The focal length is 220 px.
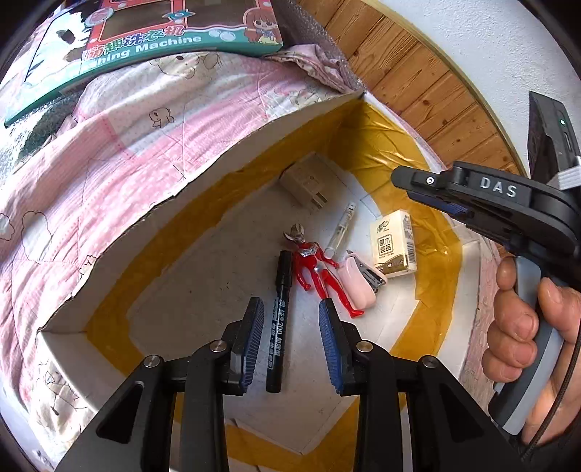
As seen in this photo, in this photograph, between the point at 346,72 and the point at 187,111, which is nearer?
the point at 187,111

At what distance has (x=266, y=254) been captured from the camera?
0.217 m

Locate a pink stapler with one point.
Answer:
(357,287)

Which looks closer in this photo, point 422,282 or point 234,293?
point 234,293

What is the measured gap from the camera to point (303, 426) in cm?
17.5

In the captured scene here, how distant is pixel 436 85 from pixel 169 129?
53.1 cm

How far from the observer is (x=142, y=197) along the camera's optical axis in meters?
0.183

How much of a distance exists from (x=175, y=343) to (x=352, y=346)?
0.153 meters

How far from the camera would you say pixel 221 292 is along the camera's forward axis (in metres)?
0.190

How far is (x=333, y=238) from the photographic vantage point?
252mm

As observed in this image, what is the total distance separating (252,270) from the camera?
207 millimetres

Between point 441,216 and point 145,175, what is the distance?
0.340 m

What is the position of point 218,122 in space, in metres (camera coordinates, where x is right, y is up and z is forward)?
(-0.092, 0.159, 0.244)

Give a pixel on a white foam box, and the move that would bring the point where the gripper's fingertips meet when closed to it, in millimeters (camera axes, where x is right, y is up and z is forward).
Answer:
[202,203], offset (-54, 61, -2)

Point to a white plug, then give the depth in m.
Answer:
(303,184), 0.239 m

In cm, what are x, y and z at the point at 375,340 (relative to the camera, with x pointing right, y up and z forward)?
(10.3, -11.5, 24.0)

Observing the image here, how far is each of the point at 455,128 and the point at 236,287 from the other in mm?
576

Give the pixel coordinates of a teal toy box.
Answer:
[144, 43]

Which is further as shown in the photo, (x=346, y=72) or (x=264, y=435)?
(x=346, y=72)

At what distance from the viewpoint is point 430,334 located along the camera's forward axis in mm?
180

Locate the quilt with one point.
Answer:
[90, 164]

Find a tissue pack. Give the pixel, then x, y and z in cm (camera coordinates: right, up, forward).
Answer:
(393, 243), at (12.1, 0.4, 24.4)

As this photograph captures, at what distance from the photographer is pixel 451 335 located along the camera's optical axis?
154 mm
